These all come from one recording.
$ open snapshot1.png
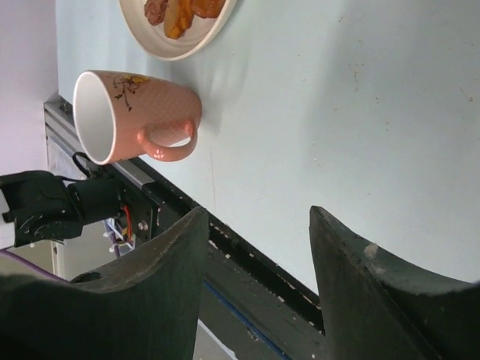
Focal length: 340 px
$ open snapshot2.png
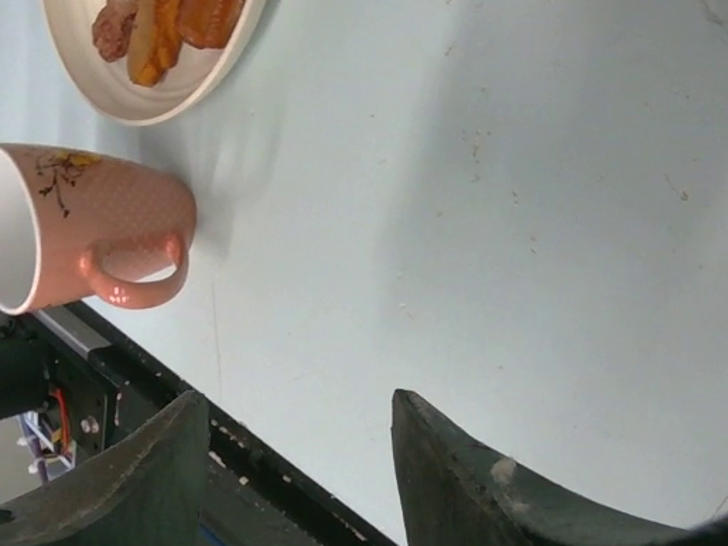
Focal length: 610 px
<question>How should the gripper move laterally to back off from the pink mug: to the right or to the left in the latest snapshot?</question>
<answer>right</answer>
